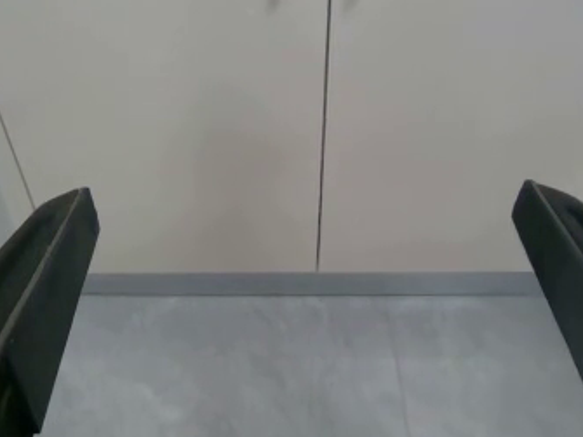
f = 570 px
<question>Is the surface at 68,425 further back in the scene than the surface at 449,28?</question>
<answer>yes</answer>
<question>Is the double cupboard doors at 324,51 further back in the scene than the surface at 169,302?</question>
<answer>no</answer>
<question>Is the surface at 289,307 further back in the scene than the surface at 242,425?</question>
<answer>yes</answer>
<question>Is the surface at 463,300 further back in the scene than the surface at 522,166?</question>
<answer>yes</answer>
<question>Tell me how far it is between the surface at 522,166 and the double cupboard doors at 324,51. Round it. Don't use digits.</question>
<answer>thirty-two centimetres</answer>
